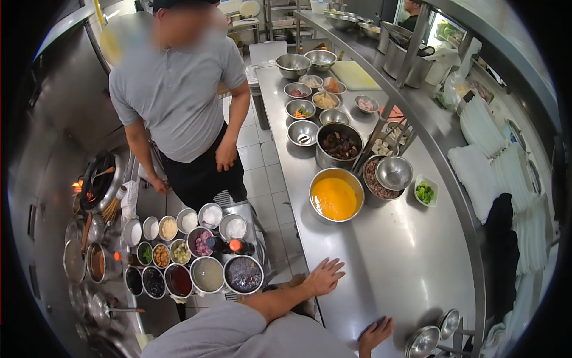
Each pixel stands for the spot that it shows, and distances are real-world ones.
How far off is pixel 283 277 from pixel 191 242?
0.96m

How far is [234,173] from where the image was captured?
1197mm

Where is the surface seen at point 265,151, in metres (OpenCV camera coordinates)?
(-0.253, -0.300, 1.979)

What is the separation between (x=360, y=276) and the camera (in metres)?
0.59

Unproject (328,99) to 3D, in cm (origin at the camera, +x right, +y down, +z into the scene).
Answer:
(22.1, -44.2, 93.6)

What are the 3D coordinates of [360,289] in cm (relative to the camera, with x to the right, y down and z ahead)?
(27.4, 42.2, 56.9)

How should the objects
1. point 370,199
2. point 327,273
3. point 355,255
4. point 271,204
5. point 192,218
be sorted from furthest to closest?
point 271,204 > point 192,218 > point 370,199 > point 355,255 > point 327,273

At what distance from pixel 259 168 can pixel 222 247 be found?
1299mm

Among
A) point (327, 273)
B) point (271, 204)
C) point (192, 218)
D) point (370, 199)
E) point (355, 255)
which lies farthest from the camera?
point (271, 204)

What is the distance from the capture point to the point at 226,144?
0.73m

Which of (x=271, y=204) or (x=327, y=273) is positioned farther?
(x=271, y=204)

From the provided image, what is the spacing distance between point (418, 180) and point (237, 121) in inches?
34.87

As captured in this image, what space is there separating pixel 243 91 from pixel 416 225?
100.4 cm

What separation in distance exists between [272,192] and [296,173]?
3.251ft

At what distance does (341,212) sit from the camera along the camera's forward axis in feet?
2.18

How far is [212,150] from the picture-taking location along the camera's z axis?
73.5 centimetres

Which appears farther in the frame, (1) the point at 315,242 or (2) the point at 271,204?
(2) the point at 271,204

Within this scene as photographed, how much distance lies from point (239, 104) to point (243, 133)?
144.6 centimetres

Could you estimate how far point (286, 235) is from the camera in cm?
155.3

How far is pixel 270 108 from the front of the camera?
1.04 meters

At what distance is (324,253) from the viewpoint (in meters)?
0.64

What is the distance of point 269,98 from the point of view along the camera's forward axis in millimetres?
1072
